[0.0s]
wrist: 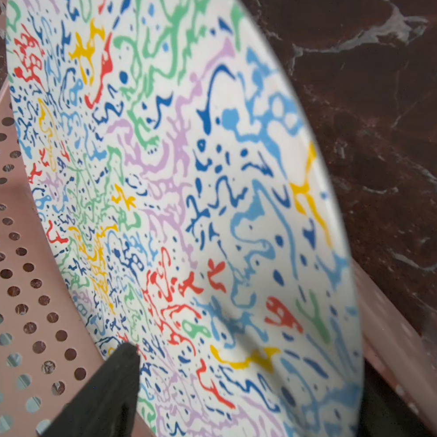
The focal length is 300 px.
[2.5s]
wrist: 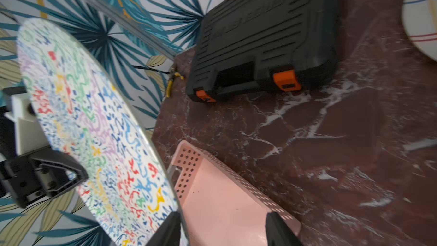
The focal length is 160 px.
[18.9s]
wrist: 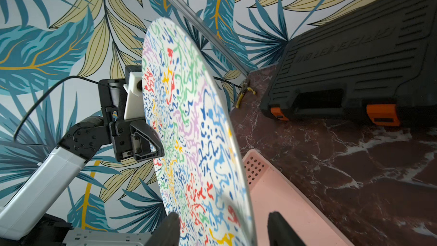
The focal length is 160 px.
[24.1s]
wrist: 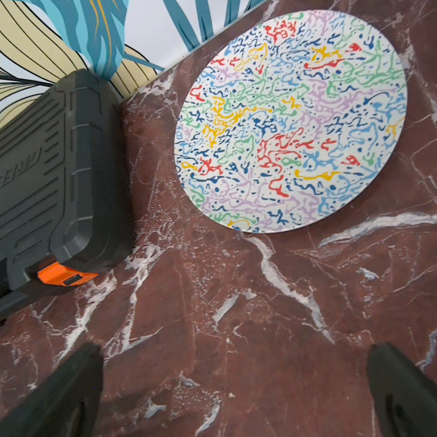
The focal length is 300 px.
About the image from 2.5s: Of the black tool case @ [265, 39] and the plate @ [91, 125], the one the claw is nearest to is the plate.
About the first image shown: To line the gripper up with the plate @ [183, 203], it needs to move 0.8 inches to the left.
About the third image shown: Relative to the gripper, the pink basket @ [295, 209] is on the right.
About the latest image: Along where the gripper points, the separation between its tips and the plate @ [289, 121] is 10.2 inches.
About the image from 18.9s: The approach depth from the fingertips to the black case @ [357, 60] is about 11.4 inches.
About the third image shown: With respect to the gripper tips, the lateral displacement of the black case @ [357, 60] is 10.7 inches to the right.
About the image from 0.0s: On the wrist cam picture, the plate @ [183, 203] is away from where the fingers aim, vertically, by 1.3 inches up.
